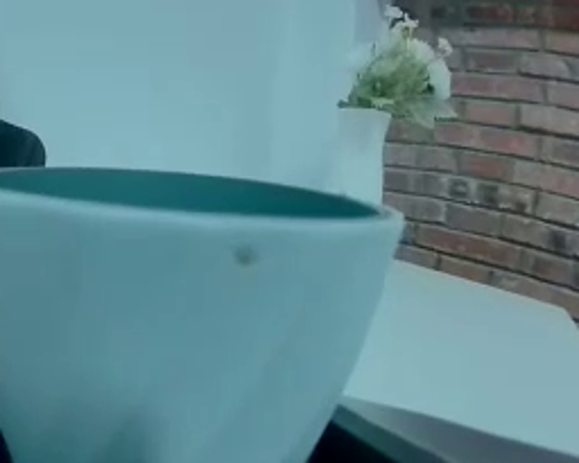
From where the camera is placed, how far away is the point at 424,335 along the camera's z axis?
37.6cm

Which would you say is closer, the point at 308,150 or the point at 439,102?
the point at 439,102

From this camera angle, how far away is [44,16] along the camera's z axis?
27.4cm

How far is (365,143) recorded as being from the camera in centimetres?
49.3

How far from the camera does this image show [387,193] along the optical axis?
0.872 meters

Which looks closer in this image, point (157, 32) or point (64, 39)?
point (64, 39)

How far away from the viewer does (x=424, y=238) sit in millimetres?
841

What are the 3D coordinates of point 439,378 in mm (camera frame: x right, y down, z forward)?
(133, 122, 294)

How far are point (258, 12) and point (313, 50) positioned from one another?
0.466 ft

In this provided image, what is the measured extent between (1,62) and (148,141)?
0.233 metres

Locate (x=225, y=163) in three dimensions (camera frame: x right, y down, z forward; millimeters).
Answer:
(-114, -125, 621)

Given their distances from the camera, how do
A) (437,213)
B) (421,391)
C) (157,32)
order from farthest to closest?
(437,213) → (157,32) → (421,391)

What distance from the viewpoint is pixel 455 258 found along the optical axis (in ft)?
2.660

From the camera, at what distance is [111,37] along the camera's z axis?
0.360 m

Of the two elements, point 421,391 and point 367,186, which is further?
point 367,186

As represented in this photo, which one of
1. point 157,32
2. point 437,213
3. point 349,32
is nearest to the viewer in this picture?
point 157,32

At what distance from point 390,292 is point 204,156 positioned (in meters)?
0.358

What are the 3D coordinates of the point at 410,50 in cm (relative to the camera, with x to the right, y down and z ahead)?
(18.0, -24.0, 46.2)

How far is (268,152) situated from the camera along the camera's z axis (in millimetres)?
739

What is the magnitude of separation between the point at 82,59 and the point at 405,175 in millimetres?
733

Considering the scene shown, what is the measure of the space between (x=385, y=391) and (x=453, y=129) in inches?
27.24

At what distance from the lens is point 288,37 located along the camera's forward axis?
0.711 m

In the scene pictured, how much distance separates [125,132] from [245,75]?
0.964 ft
